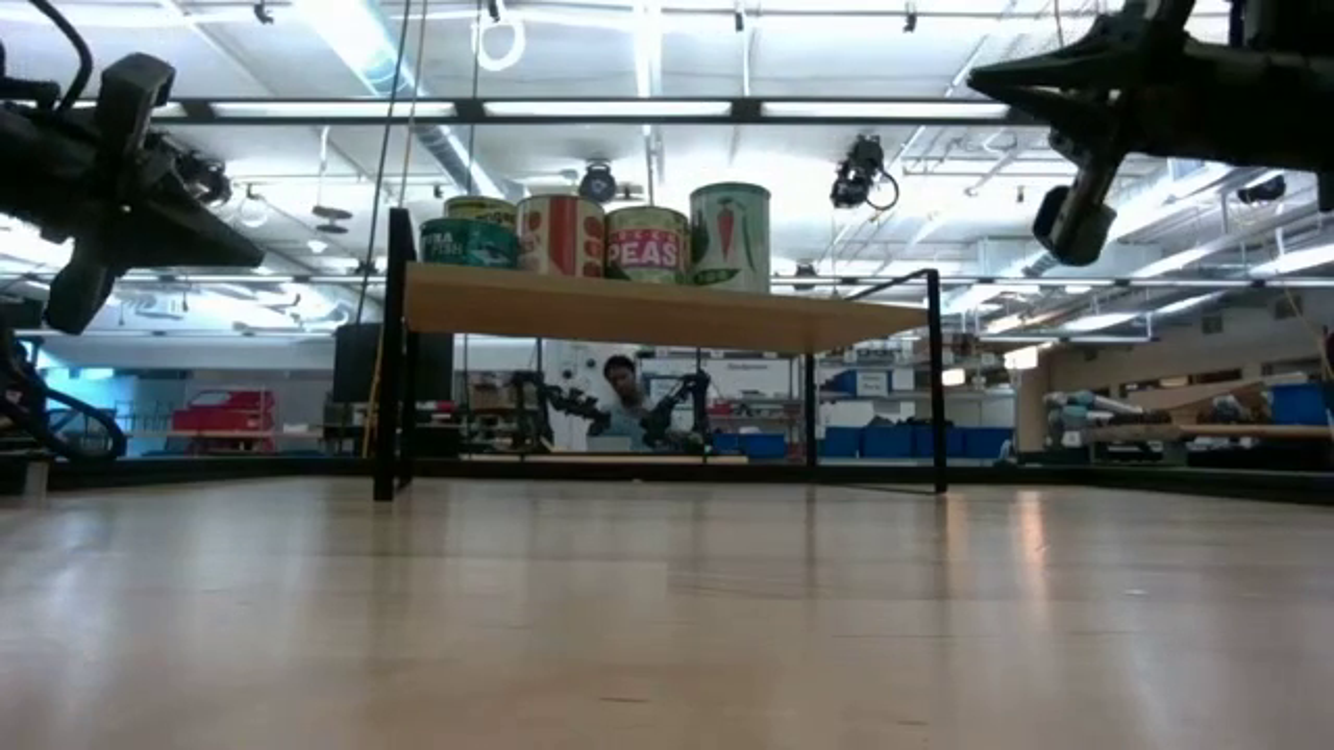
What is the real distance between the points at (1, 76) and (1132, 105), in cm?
65.4
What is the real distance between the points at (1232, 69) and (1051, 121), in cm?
8.4
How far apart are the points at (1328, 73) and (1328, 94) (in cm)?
1.1
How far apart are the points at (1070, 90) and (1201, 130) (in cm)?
9.9
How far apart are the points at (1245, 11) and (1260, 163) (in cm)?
9.2
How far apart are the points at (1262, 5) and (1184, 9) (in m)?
0.077
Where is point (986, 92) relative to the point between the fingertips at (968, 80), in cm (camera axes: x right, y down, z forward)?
0.8, 0.9, -0.5
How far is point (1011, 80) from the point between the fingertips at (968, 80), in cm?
2.2
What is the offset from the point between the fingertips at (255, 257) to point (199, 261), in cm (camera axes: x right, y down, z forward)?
-2.3, 0.7, -2.3
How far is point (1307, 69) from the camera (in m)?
0.339
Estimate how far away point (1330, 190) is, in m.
0.367
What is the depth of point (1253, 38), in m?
0.379
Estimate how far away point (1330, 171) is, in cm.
36.8
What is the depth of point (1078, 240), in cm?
38.2
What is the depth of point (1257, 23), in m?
0.372
